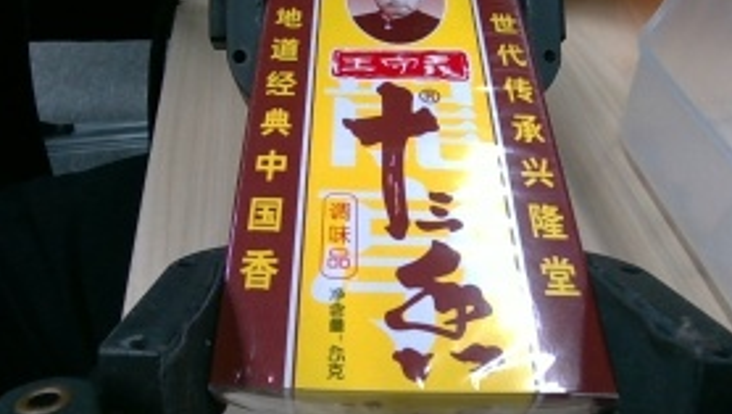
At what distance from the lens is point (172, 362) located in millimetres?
65

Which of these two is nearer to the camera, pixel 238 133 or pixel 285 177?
pixel 285 177

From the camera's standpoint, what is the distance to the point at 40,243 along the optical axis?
0.309m

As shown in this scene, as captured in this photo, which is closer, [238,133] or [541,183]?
[541,183]

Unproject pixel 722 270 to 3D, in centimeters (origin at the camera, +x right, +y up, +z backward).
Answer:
(12.0, -2.2, -19.6)

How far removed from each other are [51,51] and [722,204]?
145.0 cm

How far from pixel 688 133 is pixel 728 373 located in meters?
0.154

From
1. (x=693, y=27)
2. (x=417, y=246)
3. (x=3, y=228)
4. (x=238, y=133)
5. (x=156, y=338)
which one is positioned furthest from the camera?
(x=3, y=228)

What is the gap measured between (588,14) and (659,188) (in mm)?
146

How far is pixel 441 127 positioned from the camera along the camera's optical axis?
99 millimetres

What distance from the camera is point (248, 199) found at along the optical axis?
90 mm

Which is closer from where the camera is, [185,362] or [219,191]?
[185,362]

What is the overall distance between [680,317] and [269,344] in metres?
0.053

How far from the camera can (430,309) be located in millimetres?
80

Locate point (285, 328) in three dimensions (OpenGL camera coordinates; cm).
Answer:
(-1.1, -1.7, -7.8)

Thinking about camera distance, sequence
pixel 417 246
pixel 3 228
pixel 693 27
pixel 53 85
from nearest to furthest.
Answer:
pixel 417 246 → pixel 693 27 → pixel 3 228 → pixel 53 85

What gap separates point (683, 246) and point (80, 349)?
0.280 meters

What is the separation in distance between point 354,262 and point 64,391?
0.136 feet

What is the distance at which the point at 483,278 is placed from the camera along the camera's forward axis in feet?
0.275

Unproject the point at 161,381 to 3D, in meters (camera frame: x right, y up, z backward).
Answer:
(-0.023, -0.020, -0.062)

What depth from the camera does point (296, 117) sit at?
0.099 m

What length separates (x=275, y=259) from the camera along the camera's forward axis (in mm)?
84

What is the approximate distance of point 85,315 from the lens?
291mm
